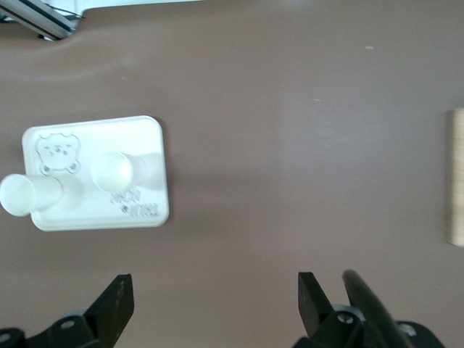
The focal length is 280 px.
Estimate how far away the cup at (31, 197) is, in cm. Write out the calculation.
True span ~ 6.8 cm
Edges: (31, 175), (31, 212)
Apparent span = 212 - 175 = 37 px
Distance = focal length * true span / apparent span = 280 * 6.8 / 37 = 51.5 cm
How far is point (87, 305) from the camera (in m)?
0.608
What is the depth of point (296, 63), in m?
0.518
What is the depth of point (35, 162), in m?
0.603
